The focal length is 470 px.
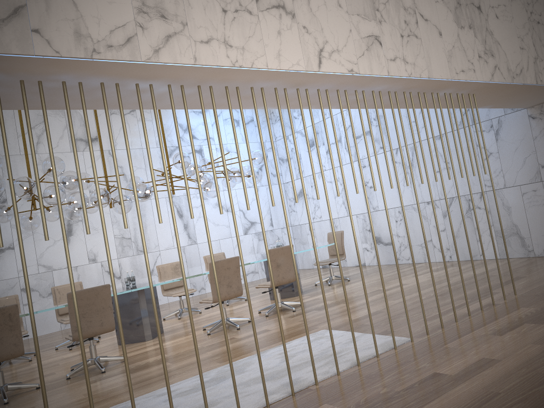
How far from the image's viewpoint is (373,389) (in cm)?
345

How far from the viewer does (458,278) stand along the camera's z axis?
291 inches

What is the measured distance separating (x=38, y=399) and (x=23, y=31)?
3.83 m

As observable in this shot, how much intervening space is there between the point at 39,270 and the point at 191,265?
341 cm

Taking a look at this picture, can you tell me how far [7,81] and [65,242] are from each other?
1.09m

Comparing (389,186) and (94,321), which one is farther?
(389,186)

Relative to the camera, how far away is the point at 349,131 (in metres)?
11.2

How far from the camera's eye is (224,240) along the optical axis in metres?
12.2

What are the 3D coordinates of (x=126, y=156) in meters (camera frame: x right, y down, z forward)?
(-3.43, -1.12, 11.09)

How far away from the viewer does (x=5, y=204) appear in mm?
6797

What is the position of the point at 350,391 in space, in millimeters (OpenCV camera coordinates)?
(585, 1392, 3493)

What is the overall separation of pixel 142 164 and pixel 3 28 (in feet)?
29.0

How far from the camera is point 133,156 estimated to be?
440 inches

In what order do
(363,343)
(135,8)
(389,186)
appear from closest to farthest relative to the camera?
(135,8) → (363,343) → (389,186)

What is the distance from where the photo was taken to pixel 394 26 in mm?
4558

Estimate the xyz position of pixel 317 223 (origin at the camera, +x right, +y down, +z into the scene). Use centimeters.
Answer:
(121, 52, 1258)

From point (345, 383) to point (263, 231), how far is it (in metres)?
1.35

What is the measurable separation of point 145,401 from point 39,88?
269 centimetres

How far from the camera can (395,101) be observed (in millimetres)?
5531

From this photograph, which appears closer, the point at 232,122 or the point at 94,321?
the point at 232,122

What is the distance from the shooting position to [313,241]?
3951 mm

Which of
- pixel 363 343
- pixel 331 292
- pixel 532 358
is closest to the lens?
pixel 532 358

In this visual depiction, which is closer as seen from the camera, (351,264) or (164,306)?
(164,306)
